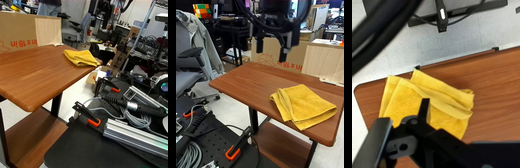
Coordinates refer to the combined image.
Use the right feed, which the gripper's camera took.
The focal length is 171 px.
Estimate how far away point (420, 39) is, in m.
1.002
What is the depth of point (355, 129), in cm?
109.9
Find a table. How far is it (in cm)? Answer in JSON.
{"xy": [508, 77], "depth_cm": 35.8}
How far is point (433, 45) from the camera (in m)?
1.015
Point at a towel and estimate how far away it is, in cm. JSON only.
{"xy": [438, 100], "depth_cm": 33.1}
